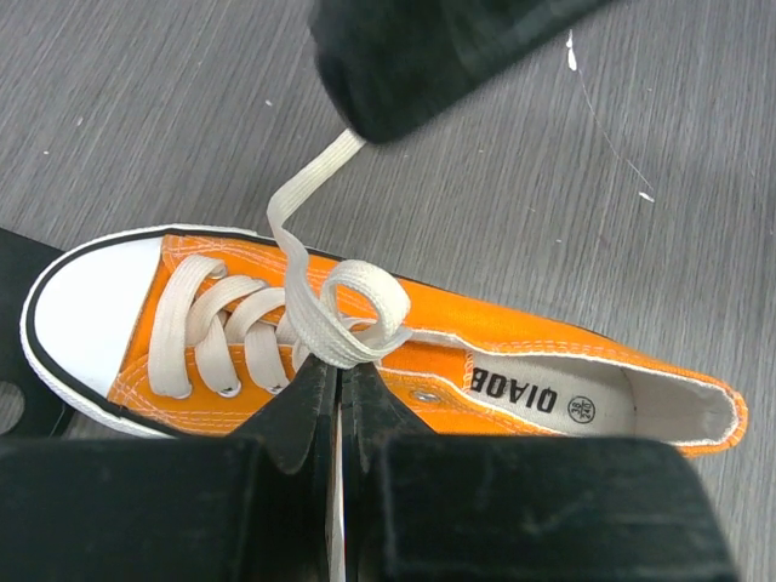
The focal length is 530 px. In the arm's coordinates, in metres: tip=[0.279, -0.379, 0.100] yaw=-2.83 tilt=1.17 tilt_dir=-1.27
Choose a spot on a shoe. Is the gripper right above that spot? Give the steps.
Shoe: pixel (181, 314)
Spot straight below the gripper: (335, 356)
Error right in the picture ≈ -0.051 m
Error up in the picture ≈ 0.018 m
Picture right, in the arm's axes = (cos(yaw), sin(yaw)) = (cos(-2.83), sin(-2.83)) = (-0.952, -0.307)
Picture up, in the arm's axes = (-sin(yaw), cos(yaw)) = (0.307, -0.952)
Move = error right × picture right + error up × picture up = -0.051 × (-0.952, -0.307) + 0.018 × (0.307, -0.952) = (0.054, -0.001) m
Goal = tip + move = (0.279, -0.379) + (0.054, -0.001) = (0.333, -0.380) m
Length of the move = √(0.054² + (-0.001)²) = 0.054 m
Lined up (within 0.02 m)? 0.054 ≥ 0.02, so no
